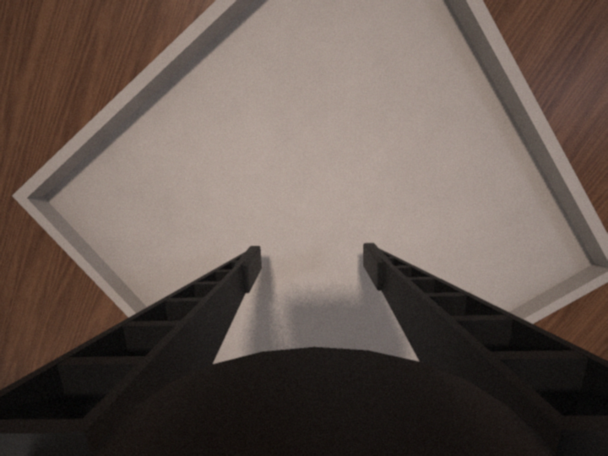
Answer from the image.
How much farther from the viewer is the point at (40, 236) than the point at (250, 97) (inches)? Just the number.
1.1
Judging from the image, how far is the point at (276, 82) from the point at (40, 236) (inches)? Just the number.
8.0
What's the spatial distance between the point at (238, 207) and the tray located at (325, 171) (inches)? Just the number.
2.5
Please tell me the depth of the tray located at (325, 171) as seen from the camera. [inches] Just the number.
6.7
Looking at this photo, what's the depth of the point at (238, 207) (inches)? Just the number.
7.0
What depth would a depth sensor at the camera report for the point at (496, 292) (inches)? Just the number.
7.2
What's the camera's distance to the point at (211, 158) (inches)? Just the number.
6.7
